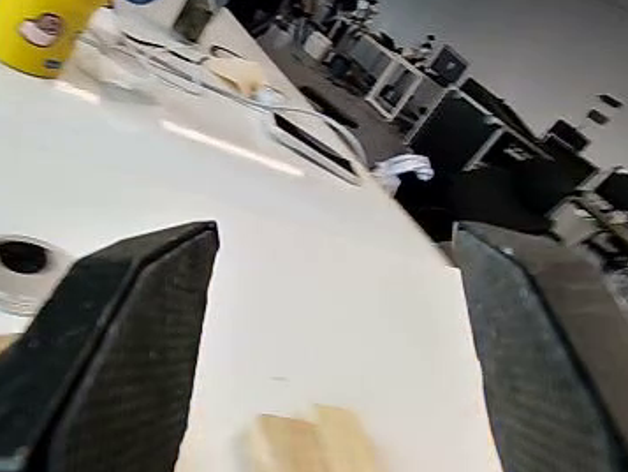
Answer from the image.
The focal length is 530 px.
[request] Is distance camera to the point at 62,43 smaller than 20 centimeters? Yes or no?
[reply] No
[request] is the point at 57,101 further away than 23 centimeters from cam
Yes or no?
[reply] Yes
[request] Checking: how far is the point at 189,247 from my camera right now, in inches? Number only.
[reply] 3.5
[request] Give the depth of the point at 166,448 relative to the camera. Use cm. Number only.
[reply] 8.1
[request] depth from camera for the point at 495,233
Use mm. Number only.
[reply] 85
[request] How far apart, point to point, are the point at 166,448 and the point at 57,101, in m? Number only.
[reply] 0.433
